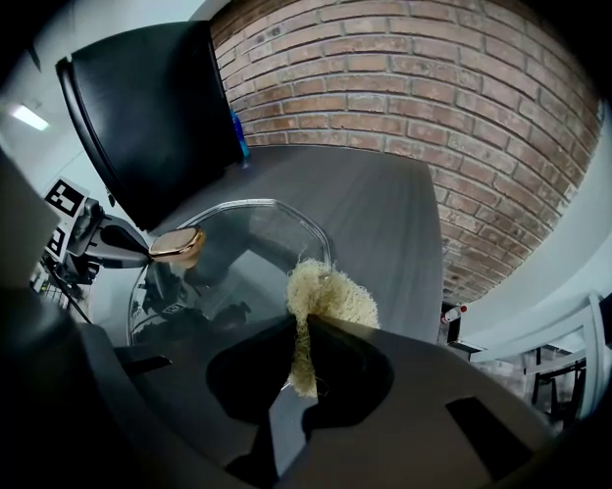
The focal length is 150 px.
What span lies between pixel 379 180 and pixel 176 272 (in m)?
0.40

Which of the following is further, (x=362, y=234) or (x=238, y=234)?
(x=238, y=234)

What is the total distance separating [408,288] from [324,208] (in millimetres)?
163

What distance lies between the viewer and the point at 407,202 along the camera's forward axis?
221 millimetres

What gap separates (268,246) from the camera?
191mm

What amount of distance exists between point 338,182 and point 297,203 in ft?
0.34

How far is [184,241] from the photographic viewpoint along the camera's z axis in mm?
110

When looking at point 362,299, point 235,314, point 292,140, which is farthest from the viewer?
point 292,140

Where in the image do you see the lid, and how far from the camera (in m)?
[238, 259], 0.182 m

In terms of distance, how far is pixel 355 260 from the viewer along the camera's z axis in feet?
0.53

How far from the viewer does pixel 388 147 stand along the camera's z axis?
36.9cm

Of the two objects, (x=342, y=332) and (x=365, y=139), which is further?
(x=365, y=139)

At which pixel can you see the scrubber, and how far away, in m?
[331, 293], 0.113 m

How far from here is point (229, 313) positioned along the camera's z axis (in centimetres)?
13.6

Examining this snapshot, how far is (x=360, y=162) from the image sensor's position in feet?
1.13

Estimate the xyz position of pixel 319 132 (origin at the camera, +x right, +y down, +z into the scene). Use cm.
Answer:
(4.7, -39.5, 44.5)

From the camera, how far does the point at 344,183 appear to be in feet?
0.91

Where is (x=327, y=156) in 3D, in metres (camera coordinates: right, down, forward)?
(0.063, -0.261, 0.395)

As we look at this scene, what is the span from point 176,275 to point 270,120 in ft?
2.10
